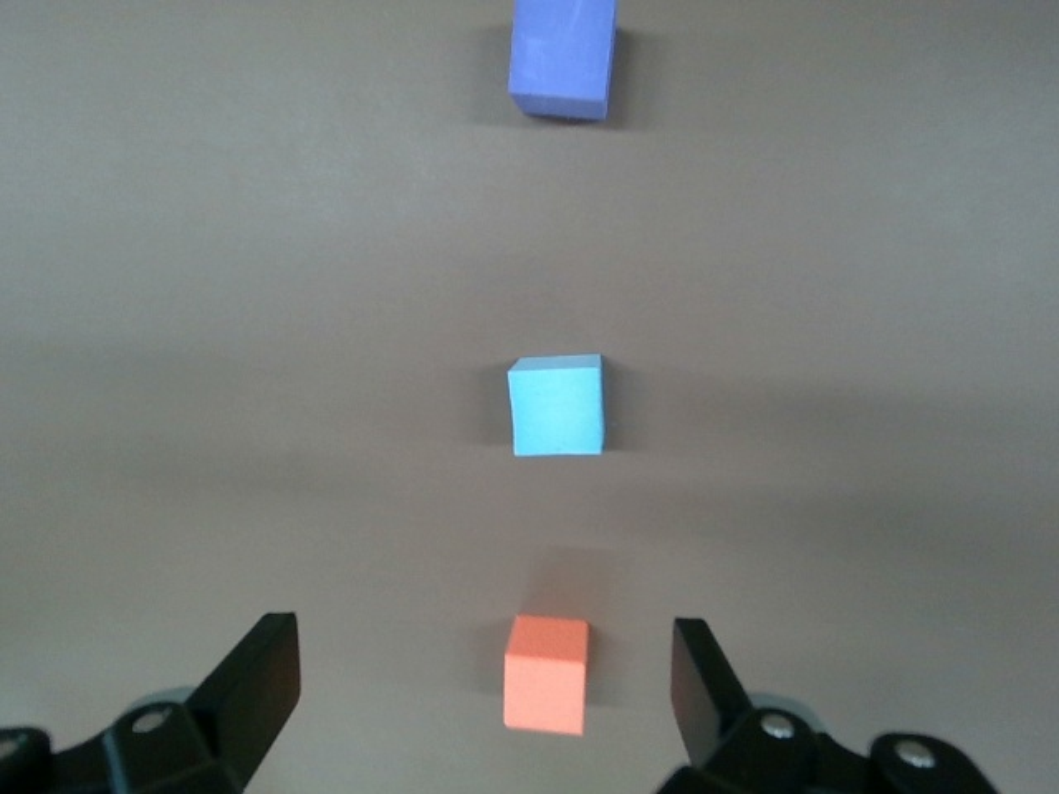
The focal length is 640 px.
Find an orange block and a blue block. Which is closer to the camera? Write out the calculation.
Orange block: pixel (546, 675), depth: about 48.5 cm
Blue block: pixel (558, 406), depth: about 42.8 cm
Depths: 42.8 < 48.5
Closer: blue block
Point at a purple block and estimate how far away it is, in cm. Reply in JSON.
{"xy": [563, 57], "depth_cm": 38.5}
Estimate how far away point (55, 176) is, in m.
0.49
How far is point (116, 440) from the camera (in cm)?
54.2
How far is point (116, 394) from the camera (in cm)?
53.2
